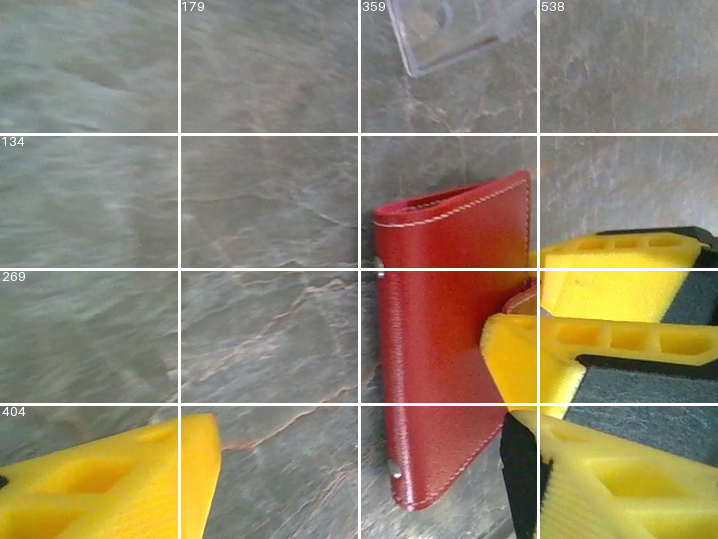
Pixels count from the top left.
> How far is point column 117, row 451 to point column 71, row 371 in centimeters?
2.3cm
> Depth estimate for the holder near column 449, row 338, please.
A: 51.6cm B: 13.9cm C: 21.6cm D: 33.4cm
B
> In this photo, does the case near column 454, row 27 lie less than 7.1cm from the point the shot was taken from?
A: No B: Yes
A
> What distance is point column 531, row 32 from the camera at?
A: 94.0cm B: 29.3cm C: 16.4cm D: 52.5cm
C
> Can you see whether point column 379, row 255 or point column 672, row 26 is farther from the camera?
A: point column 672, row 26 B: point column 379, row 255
A
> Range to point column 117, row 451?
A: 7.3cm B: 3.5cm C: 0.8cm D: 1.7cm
A
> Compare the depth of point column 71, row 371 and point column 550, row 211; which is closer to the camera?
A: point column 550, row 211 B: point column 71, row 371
B
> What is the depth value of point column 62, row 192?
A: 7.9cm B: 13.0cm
A
